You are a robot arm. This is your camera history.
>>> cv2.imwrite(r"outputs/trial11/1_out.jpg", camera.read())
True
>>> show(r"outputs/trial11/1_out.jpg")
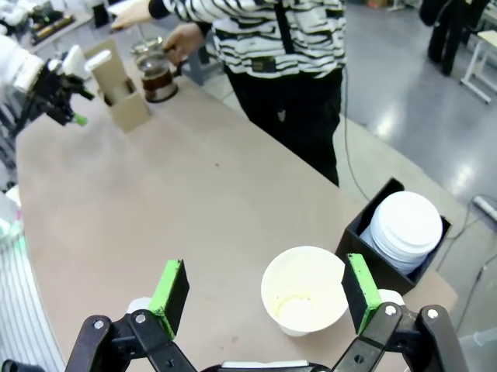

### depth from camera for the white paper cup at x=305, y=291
34.0 cm.

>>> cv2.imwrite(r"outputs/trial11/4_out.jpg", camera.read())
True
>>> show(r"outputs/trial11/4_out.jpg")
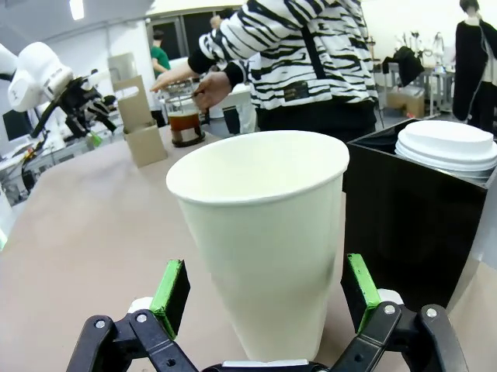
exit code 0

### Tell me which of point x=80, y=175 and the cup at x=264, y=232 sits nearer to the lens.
The cup at x=264, y=232.

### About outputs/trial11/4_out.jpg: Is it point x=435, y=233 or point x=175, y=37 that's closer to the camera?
Point x=435, y=233.

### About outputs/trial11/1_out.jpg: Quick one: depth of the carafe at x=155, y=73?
68.1 cm.

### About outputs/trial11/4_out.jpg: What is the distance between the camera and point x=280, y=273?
12.1 cm.

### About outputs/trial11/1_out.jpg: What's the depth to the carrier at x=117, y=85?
66.5 cm.

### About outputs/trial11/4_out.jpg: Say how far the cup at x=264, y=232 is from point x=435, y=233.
12.3 cm.

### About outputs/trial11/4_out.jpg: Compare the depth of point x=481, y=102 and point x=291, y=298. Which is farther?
Point x=481, y=102.

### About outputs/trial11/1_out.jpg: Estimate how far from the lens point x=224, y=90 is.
231.5 cm.

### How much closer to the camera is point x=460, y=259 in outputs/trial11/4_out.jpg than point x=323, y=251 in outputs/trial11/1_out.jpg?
13.8 cm.

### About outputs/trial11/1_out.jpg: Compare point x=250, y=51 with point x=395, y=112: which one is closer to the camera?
Point x=250, y=51.

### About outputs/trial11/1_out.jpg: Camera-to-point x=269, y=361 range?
35.6 cm.

